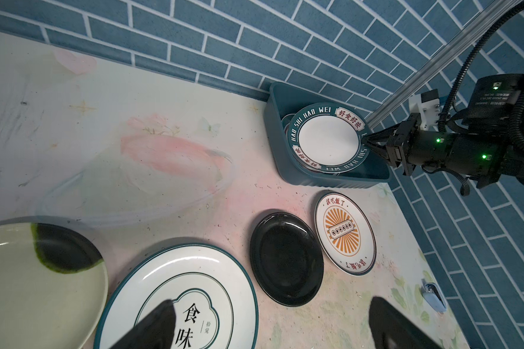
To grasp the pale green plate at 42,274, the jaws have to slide left.
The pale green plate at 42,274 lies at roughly 21.6cm from the camera.
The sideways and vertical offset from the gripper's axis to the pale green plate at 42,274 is 24.9cm to the left and 8.3cm down.
